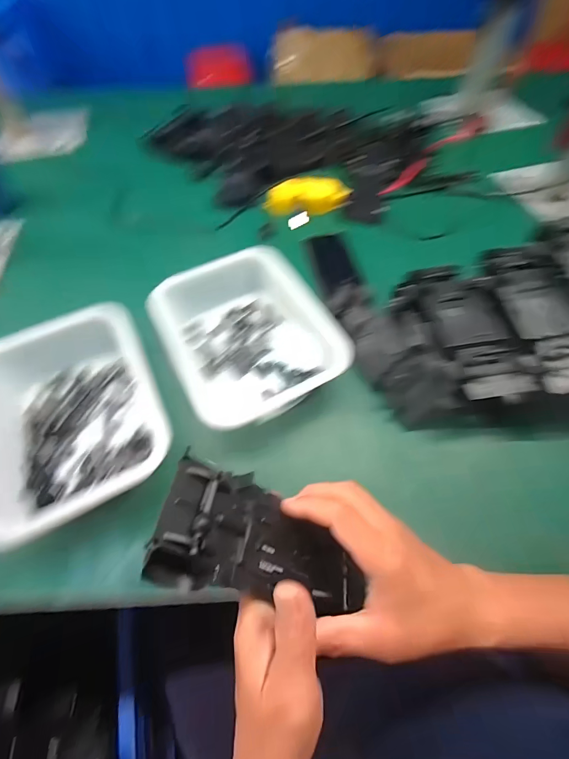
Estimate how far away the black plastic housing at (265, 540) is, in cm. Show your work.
Endpoints: (158, 518), (365, 583)
Real size ≈ 14.7 cm
Size in pixels = √((365 − 158)² + (583 − 518)²) = 217 px
Focal length ≈ 330 px
Distance = focal length × real size ÷ size in pixels = 330 × 14.7 ÷ 217 = 22.4 cm
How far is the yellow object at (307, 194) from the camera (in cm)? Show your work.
Endpoints: (265, 196), (349, 196)
Real size ≈ 15.8 cm
Size in pixels = 349 − 265 = 84 px
Distance = focal length × real size ÷ size in pixels = 330 × 15.8 ÷ 84 = 62.1 cm
